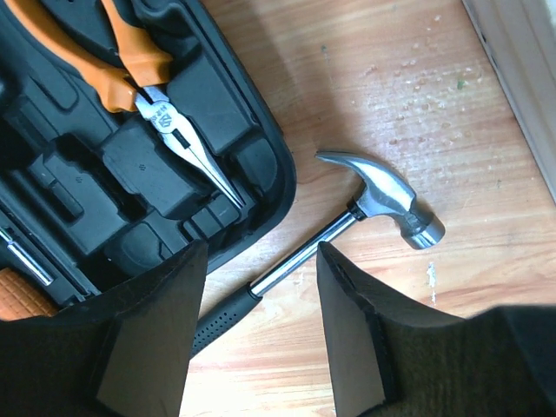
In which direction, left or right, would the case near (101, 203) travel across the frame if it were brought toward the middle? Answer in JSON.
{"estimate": "right"}
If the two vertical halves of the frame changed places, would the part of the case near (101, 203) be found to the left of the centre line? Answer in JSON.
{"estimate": "no"}
